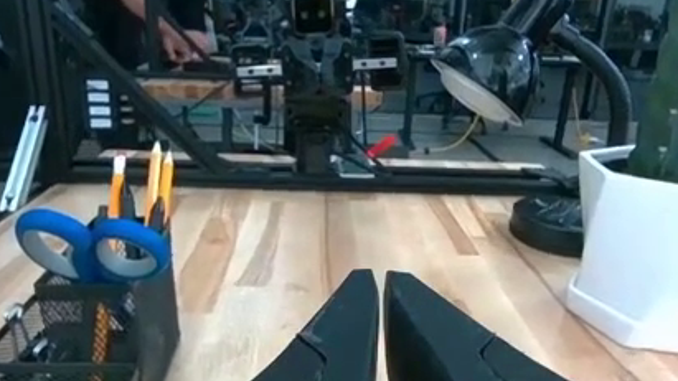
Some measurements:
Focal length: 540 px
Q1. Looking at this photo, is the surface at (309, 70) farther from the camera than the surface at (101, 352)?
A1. Yes

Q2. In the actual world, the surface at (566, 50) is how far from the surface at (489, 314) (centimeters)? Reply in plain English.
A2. The actual distance between the surface at (566, 50) and the surface at (489, 314) is close to 30.5 cm.

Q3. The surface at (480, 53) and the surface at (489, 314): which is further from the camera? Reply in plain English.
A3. Of the pair the surface at (480, 53) and the surface at (489, 314), the one farther out is the surface at (480, 53).

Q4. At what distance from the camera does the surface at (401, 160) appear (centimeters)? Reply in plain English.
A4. The distance from the camera to the surface at (401, 160) comes out to 86.0 cm.

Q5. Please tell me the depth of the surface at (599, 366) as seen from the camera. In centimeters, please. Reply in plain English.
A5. From where the picture was taken, the surface at (599, 366) is about 39.3 cm away.

